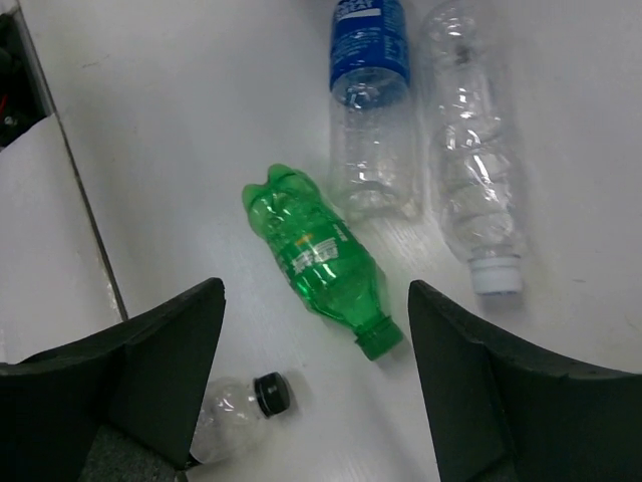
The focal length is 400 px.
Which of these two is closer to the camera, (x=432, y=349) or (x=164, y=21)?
(x=432, y=349)

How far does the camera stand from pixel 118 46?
1.519 feet

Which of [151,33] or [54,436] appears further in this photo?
[151,33]

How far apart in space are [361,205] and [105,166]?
0.973 ft

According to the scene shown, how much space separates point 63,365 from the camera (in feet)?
0.225

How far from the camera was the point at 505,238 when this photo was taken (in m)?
0.287

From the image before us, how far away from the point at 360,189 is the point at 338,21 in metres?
0.134

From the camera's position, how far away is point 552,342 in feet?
0.871

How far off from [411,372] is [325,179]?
0.563 ft

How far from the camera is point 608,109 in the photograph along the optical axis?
28.5 centimetres

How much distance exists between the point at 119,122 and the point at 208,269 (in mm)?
215

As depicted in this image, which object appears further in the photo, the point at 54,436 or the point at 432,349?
the point at 432,349

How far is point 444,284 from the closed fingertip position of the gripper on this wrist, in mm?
173

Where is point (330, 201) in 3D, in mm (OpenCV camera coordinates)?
(0, -32, 338)

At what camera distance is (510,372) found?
6.6 centimetres

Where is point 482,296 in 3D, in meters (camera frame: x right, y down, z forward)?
(0.110, 0.042, 0.285)

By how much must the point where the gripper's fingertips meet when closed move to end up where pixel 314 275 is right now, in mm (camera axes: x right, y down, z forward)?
(-5, 6, 121)

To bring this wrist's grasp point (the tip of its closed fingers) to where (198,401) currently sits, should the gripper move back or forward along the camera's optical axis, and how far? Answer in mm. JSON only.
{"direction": "back", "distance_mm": 31}

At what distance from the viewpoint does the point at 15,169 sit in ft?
1.530

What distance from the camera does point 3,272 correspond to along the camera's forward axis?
439mm

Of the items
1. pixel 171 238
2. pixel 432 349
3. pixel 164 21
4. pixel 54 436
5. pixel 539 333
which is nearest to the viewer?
pixel 54 436

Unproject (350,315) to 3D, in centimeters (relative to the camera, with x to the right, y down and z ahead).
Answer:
(1.4, 5.4, 27.5)

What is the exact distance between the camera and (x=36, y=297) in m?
0.416

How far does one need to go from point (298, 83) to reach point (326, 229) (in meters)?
0.172

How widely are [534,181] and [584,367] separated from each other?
0.252m

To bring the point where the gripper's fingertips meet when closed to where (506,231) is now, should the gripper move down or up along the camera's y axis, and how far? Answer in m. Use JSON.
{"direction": "up", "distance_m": 0.024}

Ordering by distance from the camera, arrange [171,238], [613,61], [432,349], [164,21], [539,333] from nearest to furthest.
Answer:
[432,349], [539,333], [613,61], [171,238], [164,21]
